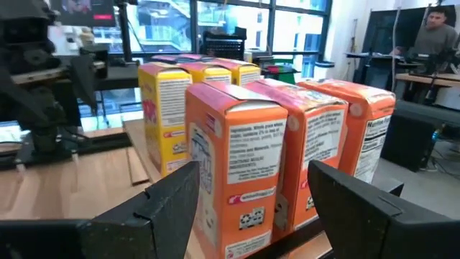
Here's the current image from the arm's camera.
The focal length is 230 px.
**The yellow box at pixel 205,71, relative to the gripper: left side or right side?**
Left.

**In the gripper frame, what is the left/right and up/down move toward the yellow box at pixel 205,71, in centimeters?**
4.4 cm to the left / 2.4 cm up.

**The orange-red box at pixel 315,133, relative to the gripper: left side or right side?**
Right.

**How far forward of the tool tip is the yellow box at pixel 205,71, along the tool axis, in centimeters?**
17.6 cm.

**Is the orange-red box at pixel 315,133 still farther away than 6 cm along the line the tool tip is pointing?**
Nope.

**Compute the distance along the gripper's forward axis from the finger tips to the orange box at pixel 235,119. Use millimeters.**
18 mm.

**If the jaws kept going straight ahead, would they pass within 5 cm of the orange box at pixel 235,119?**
Yep.

